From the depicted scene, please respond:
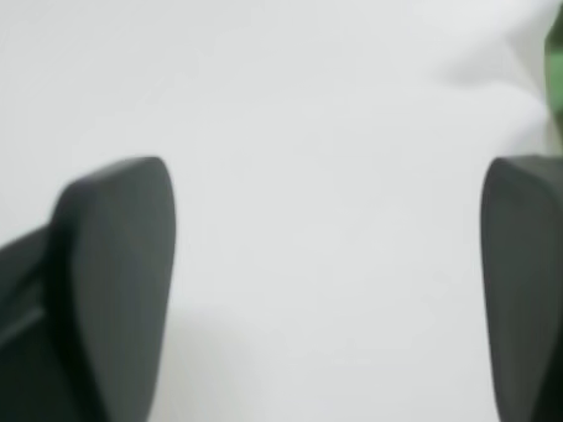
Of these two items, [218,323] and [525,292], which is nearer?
[525,292]

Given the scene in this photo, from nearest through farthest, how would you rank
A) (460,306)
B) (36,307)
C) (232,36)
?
(36,307) < (460,306) < (232,36)

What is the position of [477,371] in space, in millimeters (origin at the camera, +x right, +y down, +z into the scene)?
(49, 40, 163)

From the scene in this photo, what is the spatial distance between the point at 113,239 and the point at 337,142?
0.399 ft

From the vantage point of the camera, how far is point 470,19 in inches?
8.10

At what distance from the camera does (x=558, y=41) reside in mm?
177

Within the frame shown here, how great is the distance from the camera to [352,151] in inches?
7.97

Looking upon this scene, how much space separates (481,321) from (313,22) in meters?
0.12

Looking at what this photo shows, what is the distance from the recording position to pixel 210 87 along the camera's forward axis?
0.762 feet

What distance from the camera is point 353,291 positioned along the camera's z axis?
0.604ft

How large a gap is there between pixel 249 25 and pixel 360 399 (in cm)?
13.4

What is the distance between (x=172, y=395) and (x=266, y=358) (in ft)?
0.10

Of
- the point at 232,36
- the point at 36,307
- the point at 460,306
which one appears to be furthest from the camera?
the point at 232,36

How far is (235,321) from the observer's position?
7.63 inches

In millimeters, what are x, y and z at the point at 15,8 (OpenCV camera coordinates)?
(-105, -80, 283)

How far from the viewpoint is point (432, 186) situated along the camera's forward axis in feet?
0.62

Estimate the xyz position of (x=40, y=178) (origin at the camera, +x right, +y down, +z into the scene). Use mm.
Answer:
(-83, -11, 244)

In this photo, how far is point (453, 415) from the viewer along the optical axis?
0.528 feet

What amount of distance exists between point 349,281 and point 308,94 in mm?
65

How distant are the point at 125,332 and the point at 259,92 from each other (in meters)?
0.14

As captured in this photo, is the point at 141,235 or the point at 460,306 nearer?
the point at 141,235

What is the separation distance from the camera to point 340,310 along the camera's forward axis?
0.18 meters

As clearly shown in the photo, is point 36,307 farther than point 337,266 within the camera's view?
No
